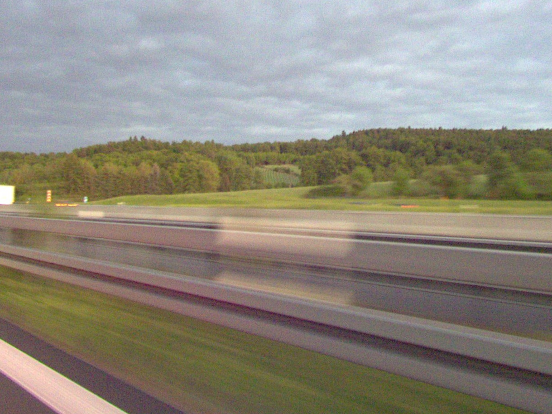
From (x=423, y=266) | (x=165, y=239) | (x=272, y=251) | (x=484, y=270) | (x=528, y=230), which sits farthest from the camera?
(x=165, y=239)

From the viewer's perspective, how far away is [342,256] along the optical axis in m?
12.3

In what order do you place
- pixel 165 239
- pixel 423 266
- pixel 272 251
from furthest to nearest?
pixel 165 239 > pixel 272 251 > pixel 423 266

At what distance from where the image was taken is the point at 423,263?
1104 centimetres

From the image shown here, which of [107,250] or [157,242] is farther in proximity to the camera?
[157,242]

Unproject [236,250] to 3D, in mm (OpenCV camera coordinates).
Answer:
(-1228, 1312, 14166)

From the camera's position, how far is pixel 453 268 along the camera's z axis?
33.8ft

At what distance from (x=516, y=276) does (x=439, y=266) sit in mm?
1736

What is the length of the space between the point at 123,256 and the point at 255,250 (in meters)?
3.88

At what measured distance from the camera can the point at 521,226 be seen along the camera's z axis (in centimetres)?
1634

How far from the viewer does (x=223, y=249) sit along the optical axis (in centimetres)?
1446

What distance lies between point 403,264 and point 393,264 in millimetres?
251

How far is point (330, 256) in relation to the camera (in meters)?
12.6

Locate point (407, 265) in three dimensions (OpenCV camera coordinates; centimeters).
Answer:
(312, 134, 1078)

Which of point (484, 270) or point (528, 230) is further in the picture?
point (528, 230)

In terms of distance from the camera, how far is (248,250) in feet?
46.2

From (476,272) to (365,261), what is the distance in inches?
104

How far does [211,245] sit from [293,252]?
11.2 feet

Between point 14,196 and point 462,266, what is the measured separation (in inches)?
3242

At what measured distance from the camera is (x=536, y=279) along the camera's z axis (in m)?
8.91

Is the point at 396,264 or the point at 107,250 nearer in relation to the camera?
the point at 107,250

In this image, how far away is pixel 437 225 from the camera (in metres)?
18.4

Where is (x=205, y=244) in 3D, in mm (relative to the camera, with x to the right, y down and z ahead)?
(-2459, 1275, 15844)
